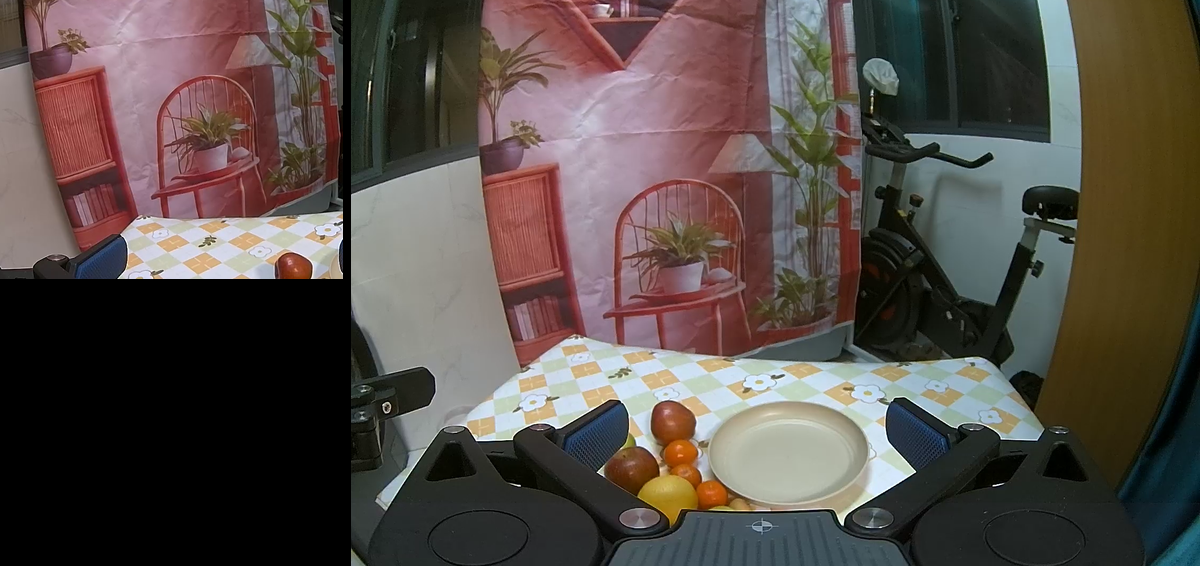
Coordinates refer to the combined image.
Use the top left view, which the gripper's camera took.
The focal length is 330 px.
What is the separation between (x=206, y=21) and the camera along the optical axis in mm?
1089

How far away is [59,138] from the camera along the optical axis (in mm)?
926

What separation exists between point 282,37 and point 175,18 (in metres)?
0.48

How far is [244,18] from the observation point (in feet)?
3.78

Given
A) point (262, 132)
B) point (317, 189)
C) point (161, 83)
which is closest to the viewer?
point (161, 83)

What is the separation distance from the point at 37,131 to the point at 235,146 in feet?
2.44

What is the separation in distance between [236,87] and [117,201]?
0.58 meters

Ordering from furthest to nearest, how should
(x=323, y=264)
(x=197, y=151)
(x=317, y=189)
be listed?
(x=317, y=189) > (x=197, y=151) > (x=323, y=264)

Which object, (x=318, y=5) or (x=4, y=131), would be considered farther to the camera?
(x=318, y=5)

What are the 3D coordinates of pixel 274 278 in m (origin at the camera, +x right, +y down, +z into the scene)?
(0.169, 0.238, 0.509)

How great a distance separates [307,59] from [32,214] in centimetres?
130.1

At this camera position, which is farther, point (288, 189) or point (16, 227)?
point (288, 189)

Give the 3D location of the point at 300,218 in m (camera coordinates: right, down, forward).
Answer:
(0.290, 0.179, 0.695)

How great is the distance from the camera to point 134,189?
105.2 cm

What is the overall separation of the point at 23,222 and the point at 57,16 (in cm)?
77.4

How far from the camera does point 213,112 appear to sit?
1.15m

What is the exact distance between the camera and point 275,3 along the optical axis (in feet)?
3.96

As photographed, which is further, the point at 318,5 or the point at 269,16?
the point at 318,5

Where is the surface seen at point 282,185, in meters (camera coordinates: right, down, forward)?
(0.468, 0.194, 1.343)

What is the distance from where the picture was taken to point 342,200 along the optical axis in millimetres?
1522

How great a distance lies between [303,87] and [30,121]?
1.11 meters

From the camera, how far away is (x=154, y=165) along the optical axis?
107.6 cm

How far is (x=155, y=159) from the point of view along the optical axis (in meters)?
1.08
